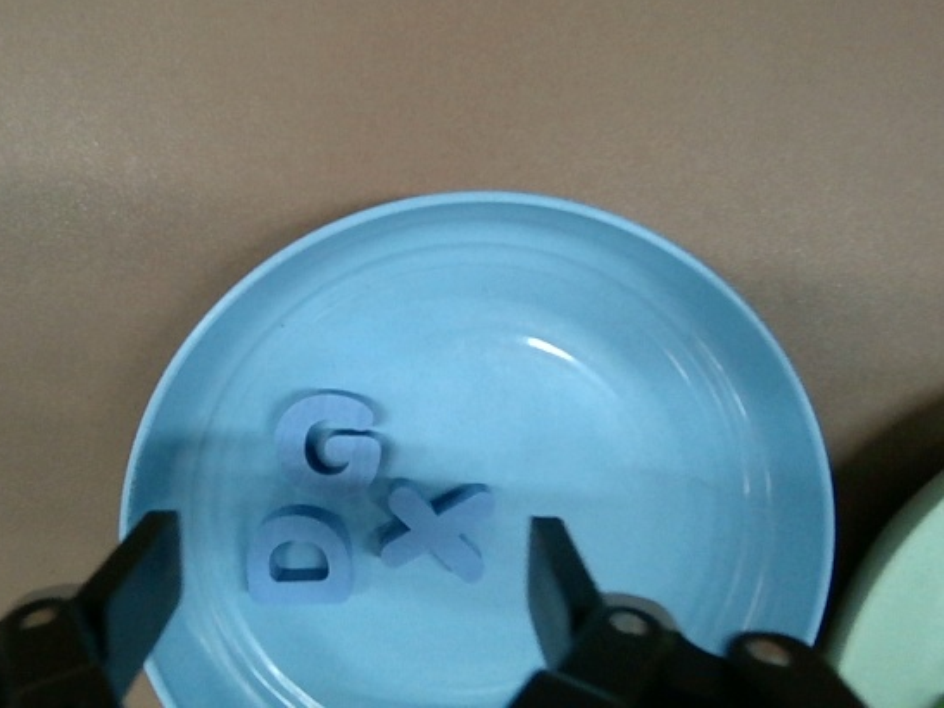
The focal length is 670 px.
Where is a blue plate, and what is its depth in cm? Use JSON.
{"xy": [651, 451], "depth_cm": 20.2}
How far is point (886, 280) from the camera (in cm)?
20.4
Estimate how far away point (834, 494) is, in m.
0.211
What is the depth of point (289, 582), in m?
0.202
